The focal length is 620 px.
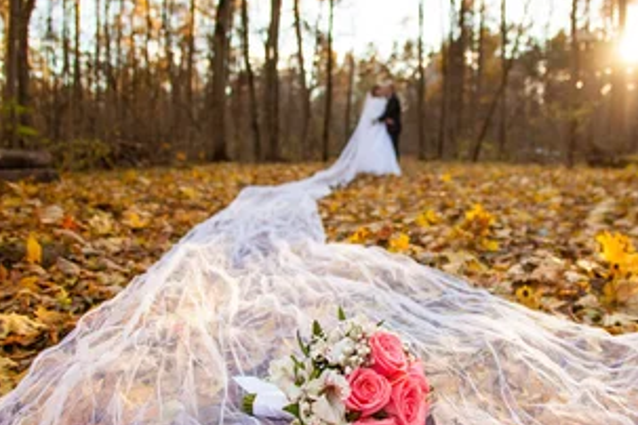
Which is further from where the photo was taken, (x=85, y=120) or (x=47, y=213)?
(x=85, y=120)

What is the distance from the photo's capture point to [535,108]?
1373 inches

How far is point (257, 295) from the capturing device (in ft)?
10.3

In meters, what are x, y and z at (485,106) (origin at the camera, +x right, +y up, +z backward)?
(8.74, 5.53, -31.96)

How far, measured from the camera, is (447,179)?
9816mm

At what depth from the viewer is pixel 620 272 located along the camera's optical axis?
3.22 meters

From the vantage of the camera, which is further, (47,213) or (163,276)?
(47,213)

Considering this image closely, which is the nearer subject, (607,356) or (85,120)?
(607,356)

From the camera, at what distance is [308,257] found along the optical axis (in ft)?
12.7

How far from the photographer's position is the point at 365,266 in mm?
3501

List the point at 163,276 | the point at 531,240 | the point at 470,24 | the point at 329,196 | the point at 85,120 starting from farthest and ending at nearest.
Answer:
the point at 470,24 → the point at 85,120 → the point at 329,196 → the point at 531,240 → the point at 163,276

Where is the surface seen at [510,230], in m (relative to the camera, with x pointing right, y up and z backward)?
(1.59, -0.15, -4.99)

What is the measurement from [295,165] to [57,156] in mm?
6091

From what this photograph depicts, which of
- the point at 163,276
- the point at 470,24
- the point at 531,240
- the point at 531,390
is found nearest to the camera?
the point at 531,390

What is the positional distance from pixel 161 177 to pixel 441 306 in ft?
25.0

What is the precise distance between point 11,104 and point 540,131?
32.1m

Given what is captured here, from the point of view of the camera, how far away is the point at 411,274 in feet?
10.8

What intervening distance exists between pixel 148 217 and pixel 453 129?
21427mm

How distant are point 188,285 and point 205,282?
10cm

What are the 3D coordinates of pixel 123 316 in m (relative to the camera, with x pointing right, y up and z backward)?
(-0.83, -0.45, -2.76)

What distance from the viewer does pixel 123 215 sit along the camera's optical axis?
568 cm

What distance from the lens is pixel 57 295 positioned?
11.1 ft

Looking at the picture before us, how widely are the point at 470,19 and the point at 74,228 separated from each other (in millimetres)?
23566
